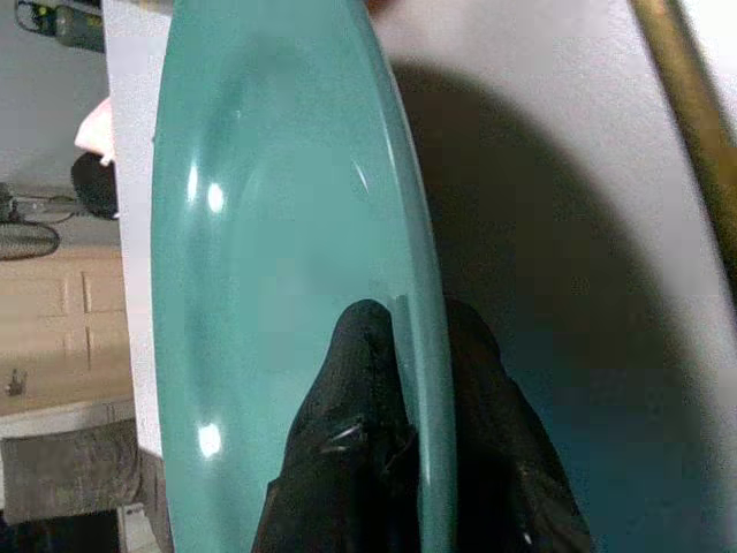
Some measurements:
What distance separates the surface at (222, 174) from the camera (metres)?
0.185

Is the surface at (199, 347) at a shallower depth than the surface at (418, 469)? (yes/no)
No

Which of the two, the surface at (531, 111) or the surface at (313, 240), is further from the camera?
surface at (313, 240)

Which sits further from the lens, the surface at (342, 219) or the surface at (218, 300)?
surface at (218, 300)

